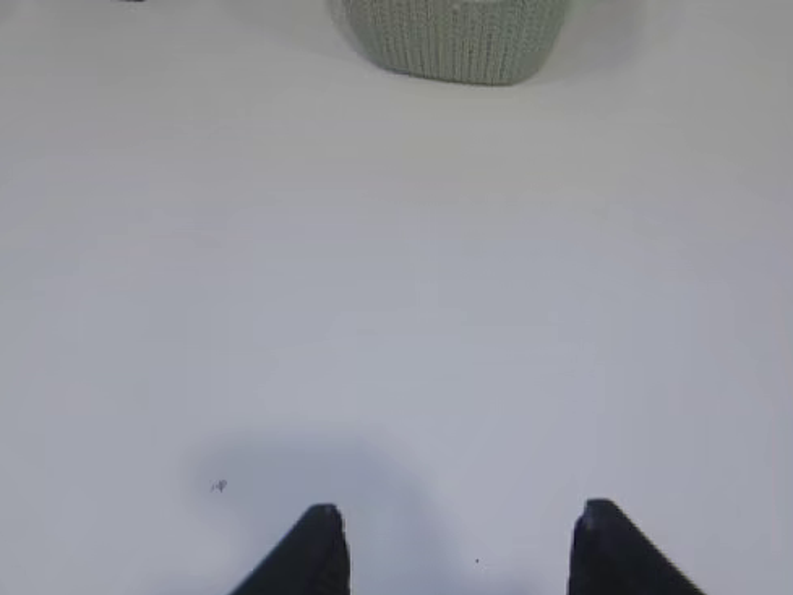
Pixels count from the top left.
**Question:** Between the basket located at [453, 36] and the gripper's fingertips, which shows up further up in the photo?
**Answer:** the basket located at [453, 36]

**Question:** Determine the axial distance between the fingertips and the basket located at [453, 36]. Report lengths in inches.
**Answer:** 16.0 inches

